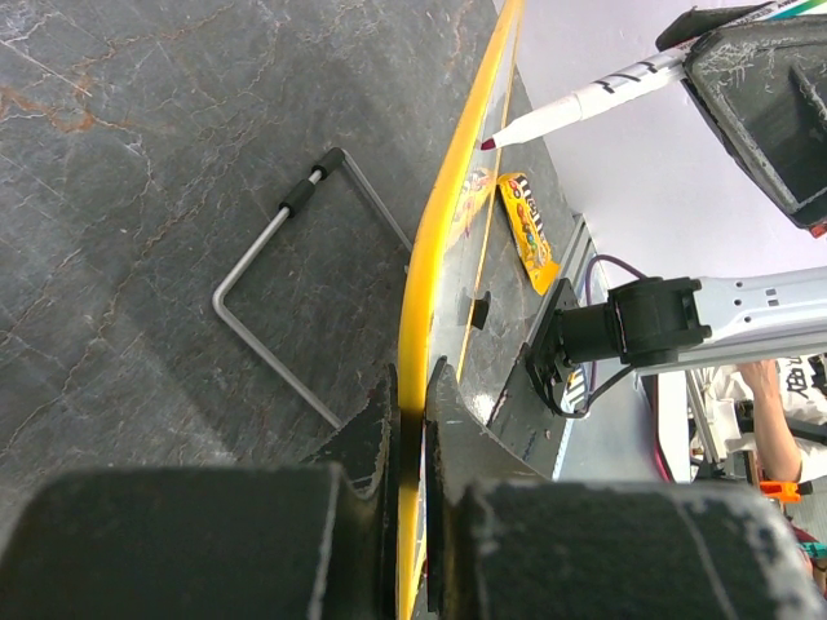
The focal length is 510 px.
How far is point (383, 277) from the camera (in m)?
0.344
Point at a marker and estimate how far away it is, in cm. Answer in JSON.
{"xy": [650, 74], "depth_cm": 16.0}
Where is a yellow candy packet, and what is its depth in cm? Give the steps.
Location: (521, 207)
Edge pixels: (507, 174), (549, 287)
Size in pixels = √((549 - 507)² + (287 - 174)²) = 121 px
Real size ≈ 14.1 cm
Distance from the camera = focal length × real size / size in pixels = 510 × 14.1 / 121 = 59.4 cm
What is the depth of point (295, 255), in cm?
28.0
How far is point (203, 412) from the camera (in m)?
0.217
